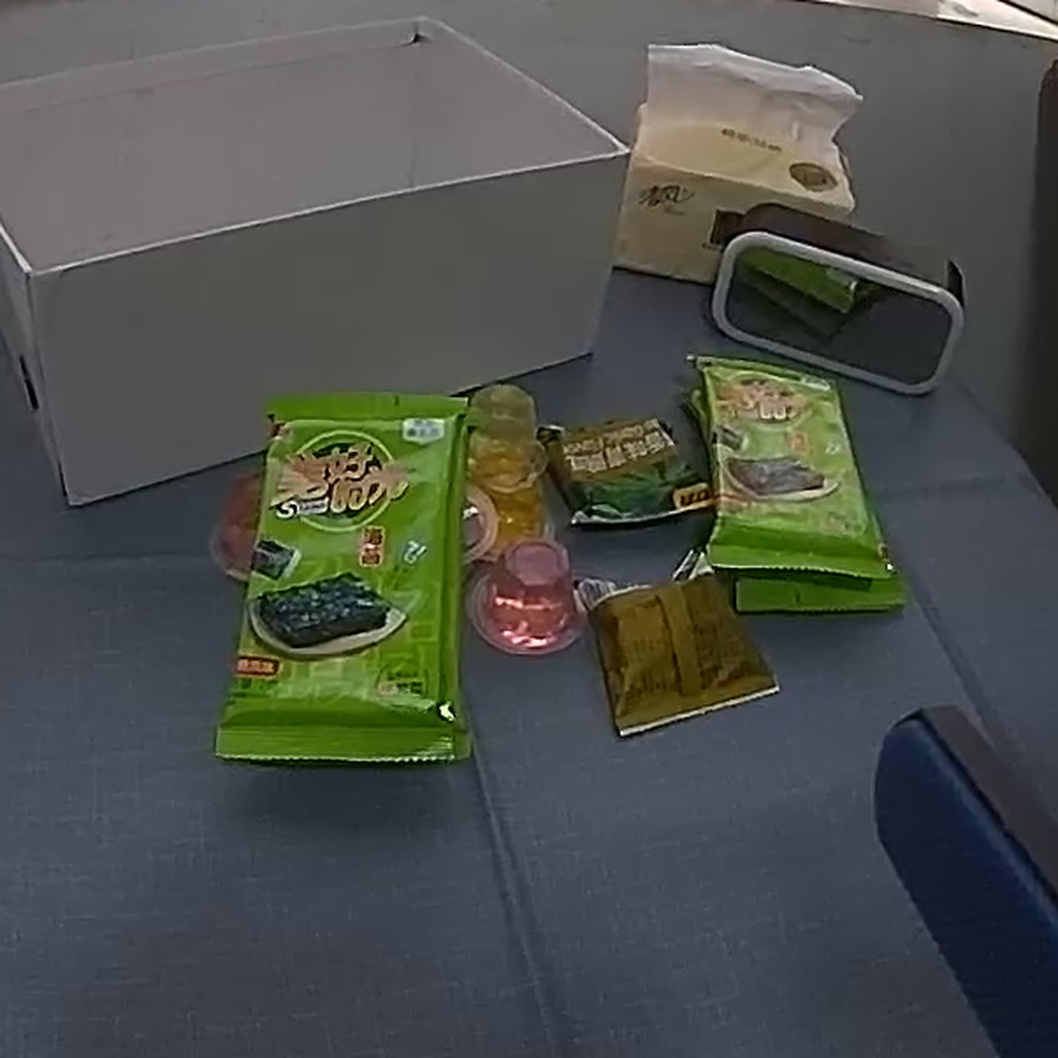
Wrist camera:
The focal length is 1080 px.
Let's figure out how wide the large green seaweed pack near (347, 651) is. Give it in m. 0.074 m
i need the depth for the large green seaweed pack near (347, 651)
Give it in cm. 36.1 cm
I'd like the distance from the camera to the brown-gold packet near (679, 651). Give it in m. 0.402 m
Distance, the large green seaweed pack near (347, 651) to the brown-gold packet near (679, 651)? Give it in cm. 13.1 cm
